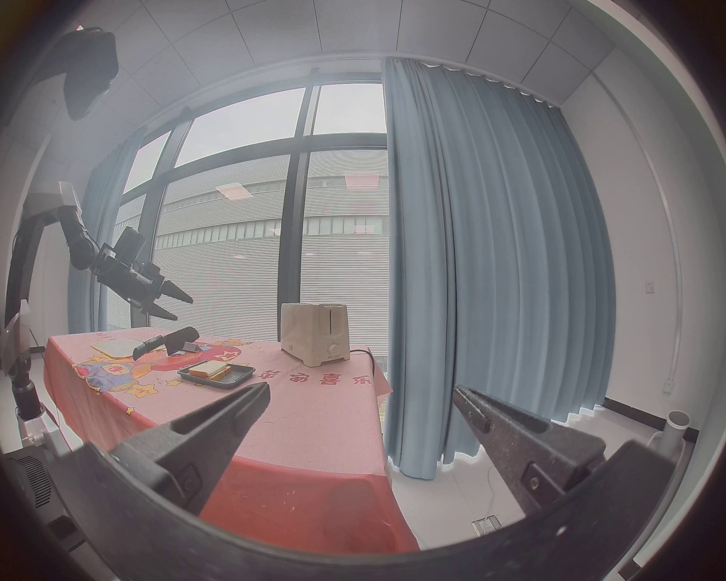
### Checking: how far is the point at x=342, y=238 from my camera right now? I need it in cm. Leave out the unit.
110.7

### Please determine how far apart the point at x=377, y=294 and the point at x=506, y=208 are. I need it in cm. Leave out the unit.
88.9

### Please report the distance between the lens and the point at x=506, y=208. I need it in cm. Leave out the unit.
93.2

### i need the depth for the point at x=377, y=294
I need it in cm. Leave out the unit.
107.5

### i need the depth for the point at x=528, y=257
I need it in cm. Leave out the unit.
92.1

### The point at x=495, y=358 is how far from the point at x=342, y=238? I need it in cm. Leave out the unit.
106.0

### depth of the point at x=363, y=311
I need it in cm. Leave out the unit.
107.6

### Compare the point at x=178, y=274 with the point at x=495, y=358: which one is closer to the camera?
point at x=495, y=358

